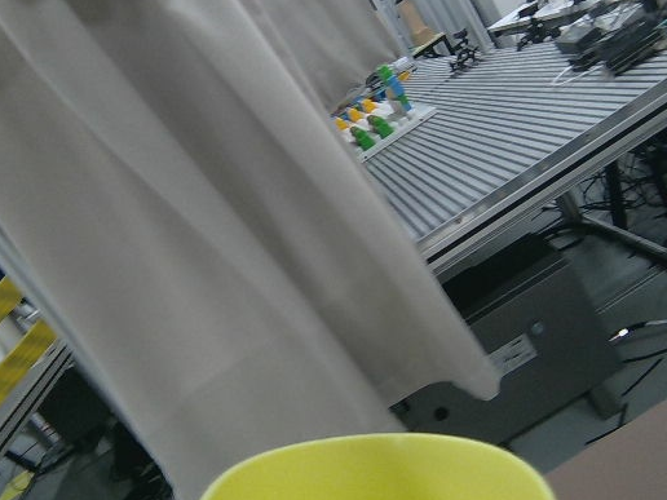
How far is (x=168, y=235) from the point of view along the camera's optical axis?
66.2 cm

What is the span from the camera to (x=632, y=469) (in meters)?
0.360

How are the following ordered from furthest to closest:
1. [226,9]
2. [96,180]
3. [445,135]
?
[445,135] → [96,180] → [226,9]

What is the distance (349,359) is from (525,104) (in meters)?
0.777

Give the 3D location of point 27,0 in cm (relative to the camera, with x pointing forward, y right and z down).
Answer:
(60.8, -28.6, -23.5)

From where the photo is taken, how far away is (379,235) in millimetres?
617

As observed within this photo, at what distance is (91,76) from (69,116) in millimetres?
53

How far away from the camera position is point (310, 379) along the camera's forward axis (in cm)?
66.9

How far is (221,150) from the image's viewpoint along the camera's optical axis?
64.1cm

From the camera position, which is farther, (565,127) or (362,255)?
(565,127)

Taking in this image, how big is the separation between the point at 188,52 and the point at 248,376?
0.335 metres

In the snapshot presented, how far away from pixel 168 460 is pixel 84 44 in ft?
1.411

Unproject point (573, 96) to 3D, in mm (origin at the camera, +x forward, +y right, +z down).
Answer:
(1094, 427, -275)

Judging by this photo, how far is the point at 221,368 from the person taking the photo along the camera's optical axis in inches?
26.71

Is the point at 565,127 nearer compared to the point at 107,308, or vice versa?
the point at 107,308

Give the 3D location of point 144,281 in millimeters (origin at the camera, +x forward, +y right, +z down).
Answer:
(669, -194, 32)

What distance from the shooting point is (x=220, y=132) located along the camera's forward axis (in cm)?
63.7

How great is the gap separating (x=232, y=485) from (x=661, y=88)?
93.0 cm

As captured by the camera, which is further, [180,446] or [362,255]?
[180,446]

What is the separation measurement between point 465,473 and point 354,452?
34mm

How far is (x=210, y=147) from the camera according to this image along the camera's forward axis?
2.111 feet

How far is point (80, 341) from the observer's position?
0.668m

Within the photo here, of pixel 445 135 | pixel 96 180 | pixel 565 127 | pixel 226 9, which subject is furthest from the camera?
pixel 445 135
